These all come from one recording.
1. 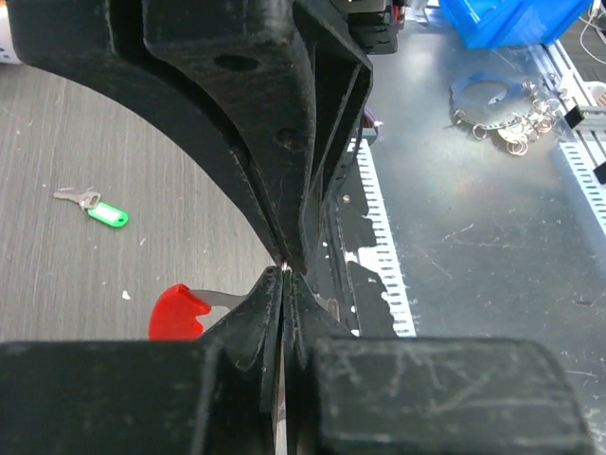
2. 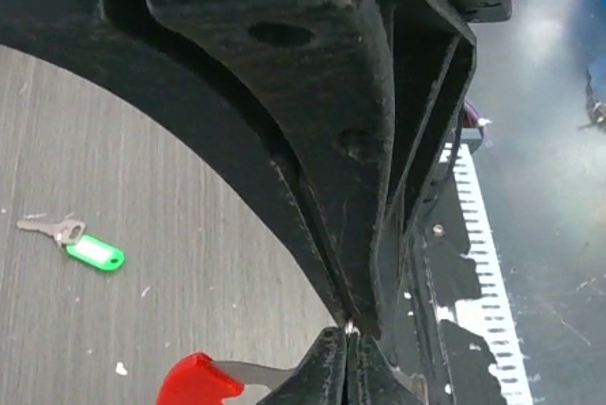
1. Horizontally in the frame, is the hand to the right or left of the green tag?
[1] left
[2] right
2
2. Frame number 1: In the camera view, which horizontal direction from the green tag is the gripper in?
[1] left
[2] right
2
